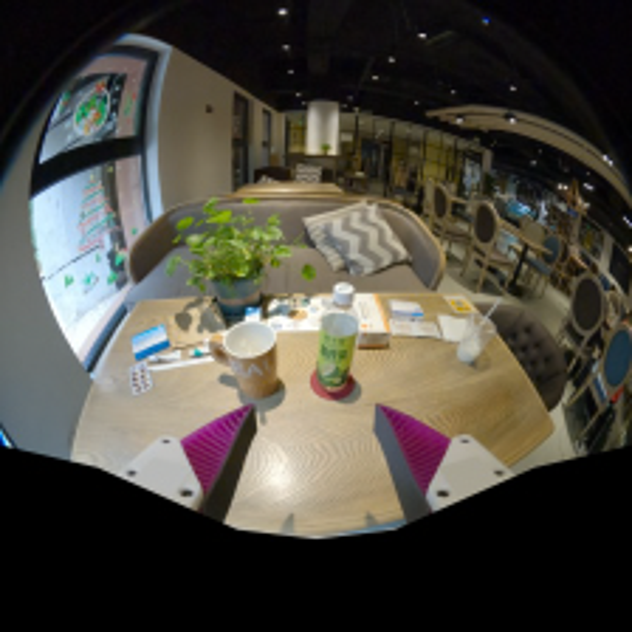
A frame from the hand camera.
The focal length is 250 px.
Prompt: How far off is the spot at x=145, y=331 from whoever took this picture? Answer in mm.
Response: About 524 millimeters.

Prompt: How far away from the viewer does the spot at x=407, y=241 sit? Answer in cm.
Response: About 141.2 centimeters.

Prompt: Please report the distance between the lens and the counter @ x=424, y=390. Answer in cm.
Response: About 47.3 centimeters.

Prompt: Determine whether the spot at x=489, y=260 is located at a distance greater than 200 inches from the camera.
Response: No.

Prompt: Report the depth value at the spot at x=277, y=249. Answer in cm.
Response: About 56.4 centimeters.

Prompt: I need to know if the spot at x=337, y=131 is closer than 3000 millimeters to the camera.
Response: No.

